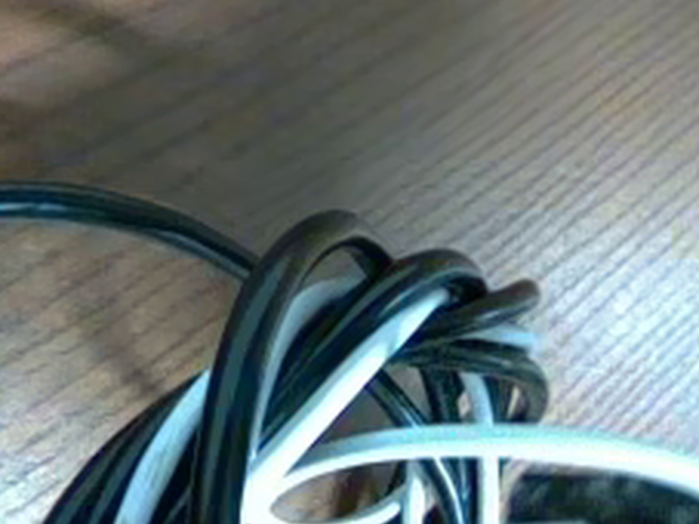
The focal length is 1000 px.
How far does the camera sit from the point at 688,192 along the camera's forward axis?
0.253 metres

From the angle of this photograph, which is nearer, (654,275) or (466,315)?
(466,315)

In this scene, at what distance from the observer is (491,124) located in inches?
7.88

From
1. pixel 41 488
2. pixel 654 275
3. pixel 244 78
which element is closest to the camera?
pixel 41 488

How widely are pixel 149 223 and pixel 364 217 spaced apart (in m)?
0.047

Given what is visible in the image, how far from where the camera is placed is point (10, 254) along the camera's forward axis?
0.131 meters

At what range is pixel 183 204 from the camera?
0.493ft

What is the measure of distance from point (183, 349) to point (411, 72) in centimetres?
6.8

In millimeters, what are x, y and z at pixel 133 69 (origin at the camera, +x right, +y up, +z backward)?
(-31, 28, -144)

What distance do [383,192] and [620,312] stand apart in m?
0.081

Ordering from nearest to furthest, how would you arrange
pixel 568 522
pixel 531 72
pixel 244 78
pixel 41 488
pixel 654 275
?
pixel 568 522, pixel 41 488, pixel 244 78, pixel 531 72, pixel 654 275

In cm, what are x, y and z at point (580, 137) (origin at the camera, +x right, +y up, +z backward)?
(4.7, 2.6, -22.1)

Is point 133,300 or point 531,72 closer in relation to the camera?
point 133,300

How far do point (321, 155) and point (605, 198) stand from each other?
8.3 cm

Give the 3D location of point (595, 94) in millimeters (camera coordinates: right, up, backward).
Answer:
(51, 35, -224)

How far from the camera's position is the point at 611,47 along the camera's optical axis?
22.7 centimetres

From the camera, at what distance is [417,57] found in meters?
0.185

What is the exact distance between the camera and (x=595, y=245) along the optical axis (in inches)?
8.95

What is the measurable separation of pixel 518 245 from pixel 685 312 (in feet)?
0.225

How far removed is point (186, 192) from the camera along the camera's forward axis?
5.94 inches

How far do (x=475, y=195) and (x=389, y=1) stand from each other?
4.1cm

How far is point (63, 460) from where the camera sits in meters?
0.137
